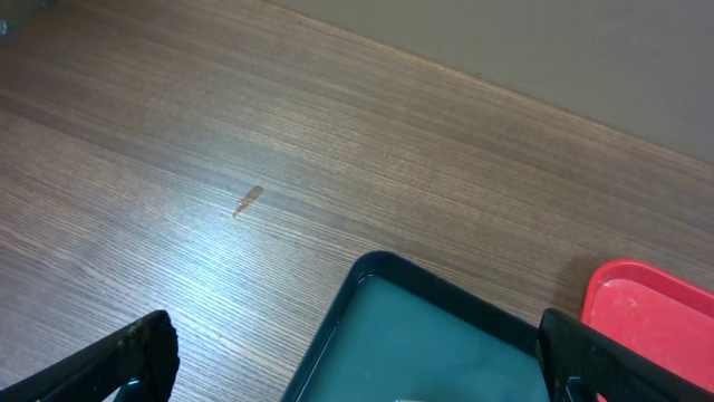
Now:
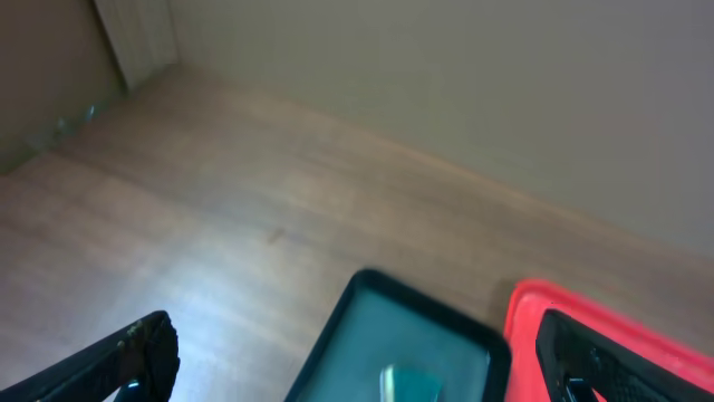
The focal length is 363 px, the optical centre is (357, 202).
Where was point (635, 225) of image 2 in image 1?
out of view
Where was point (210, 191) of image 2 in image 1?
[161, 134]
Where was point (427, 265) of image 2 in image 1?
[466, 235]
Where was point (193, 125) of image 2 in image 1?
[142, 42]
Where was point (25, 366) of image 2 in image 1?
out of view
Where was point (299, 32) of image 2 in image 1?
out of view
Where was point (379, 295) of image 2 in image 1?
[395, 283]
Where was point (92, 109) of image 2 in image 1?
[0, 22]
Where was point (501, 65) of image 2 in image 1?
out of view
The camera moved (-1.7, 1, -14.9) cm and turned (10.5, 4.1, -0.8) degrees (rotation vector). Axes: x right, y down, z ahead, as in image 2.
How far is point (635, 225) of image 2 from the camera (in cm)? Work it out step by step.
Same point in image 1: out of view, so can't triangulate
Estimated depth ≈ 56.1 cm
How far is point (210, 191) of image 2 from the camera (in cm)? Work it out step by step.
Same point in image 1: (161, 134)
Lens distortion: small
Without the rotation = (161, 134) rotated by (-10.5, -4.1, 0.8) degrees = (131, 197)
Parallax in x = 131 - 210 = -79 px
Pixels from centre = 131 - 357 = -226 px
Depth = (focal length · move right - pixels from centre · move ahead) / parallax = (363 · (-1.7) - (-226) · (-14.9)) / (-79) = (-617.1 - 3367.4) / (-79) = -3984.5 / (-79) = 50.4 cm
